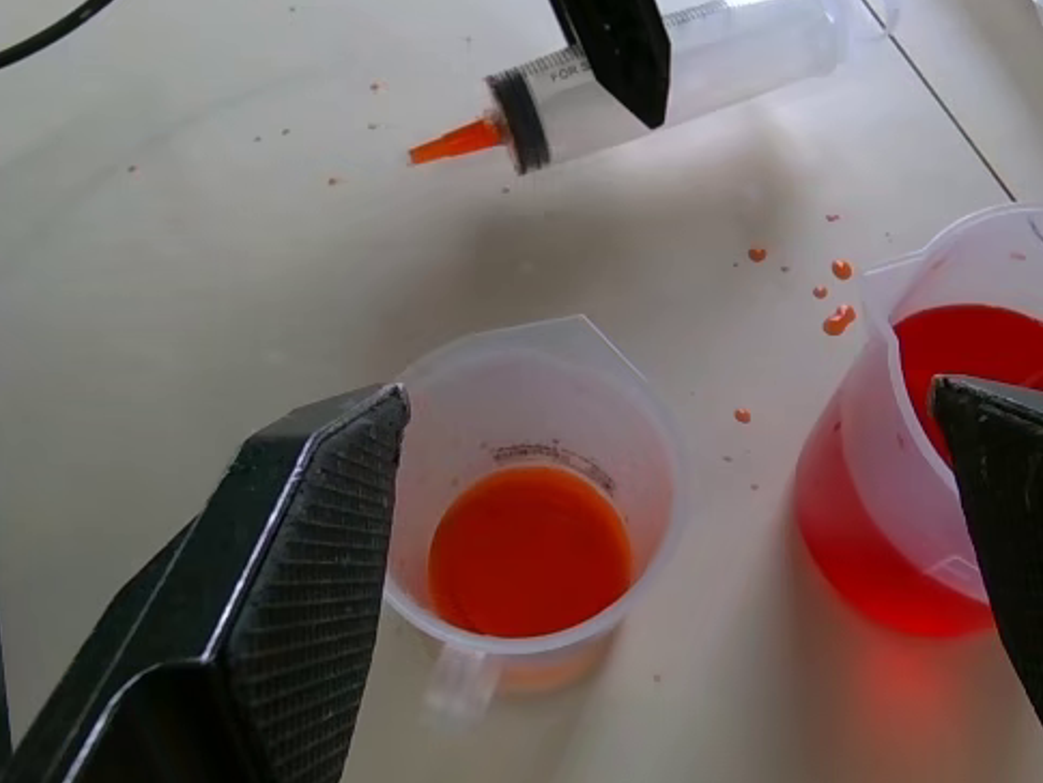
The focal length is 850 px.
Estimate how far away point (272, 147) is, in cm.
33.1
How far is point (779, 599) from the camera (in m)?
0.265
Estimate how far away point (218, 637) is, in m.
0.057
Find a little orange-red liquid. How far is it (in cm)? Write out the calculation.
Location: (527, 549)
Edges: (431, 552), (629, 552)
Apparent span = 629 − 431 = 198 px
Actual span ≈ 5.9 cm
Distance from the camera = focal length × actual span ÷ apparent span = 850 × 5.9 ÷ 198 = 25.3 cm
